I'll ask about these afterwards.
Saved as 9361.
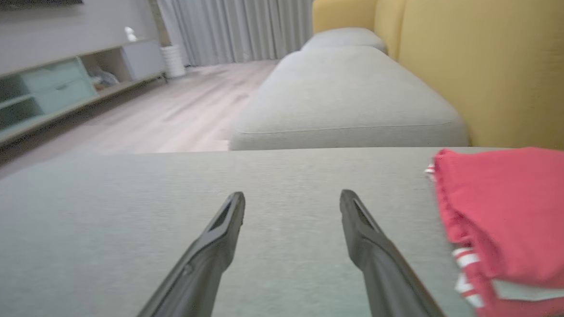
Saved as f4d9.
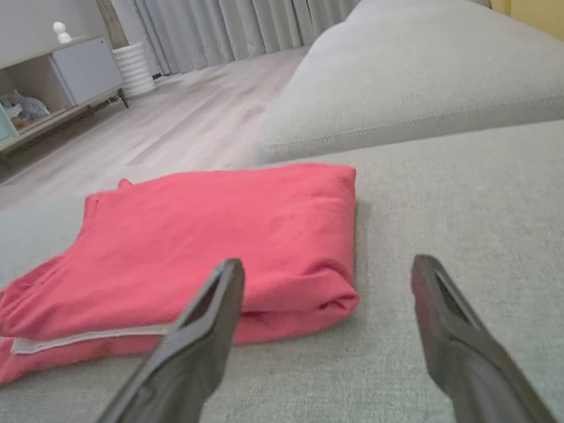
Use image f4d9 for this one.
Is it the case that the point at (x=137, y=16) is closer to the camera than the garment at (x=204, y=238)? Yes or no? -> no
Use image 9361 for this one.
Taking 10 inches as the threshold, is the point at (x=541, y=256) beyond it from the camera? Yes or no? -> no
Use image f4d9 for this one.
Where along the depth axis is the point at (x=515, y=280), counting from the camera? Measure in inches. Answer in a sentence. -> Looking through the camera, the point at (x=515, y=280) is about 7.6 inches away.
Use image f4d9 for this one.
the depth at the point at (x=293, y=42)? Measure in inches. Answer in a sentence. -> The estimated depth of the point at (x=293, y=42) from the camera is 143.8 inches.
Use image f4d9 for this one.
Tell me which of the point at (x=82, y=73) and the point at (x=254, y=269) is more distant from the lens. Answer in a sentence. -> From the camera's viewpoint, the farther of the point at (x=82, y=73) and the point at (x=254, y=269) is the point at (x=82, y=73).
